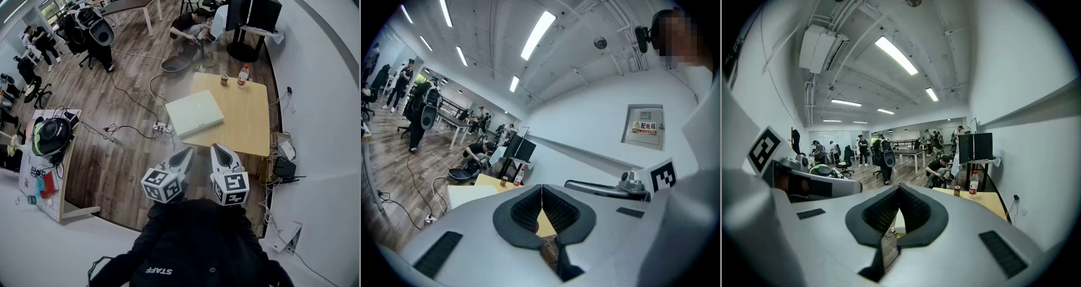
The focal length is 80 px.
Q: Tell me how far it is between the spot at pixel <544, 69> and the folder at <470, 194>. Measure in m. Leave out the unit.
A: 3.12
Q: Could you estimate how far the folder at <470, 194> is from the camera in m? Leave out the unit.
A: 0.36
Q: At what distance from the camera does the spot at pixel <551, 136> appear in m? Leave out the unit.
A: 1.94
Q: Ranking the spot at pixel <529, 137> and the spot at pixel <544, 69> by distance from the camera, which comes out farther?
A: spot at pixel <529, 137>
Q: what depth is the spot at pixel <575, 176> at
Measure in m. Leave out the unit.
A: 1.16
Q: Could you estimate how far the spot at pixel <560, 164> is from the camera in m? Leave out the unit.
A: 1.52
Q: What's the camera depth reading for the spot at pixel <581, 122> in m? Leave out the unit.
A: 1.37
Q: What's the depth to the spot at pixel <575, 185> in m? Leave out the unit.
A: 0.13
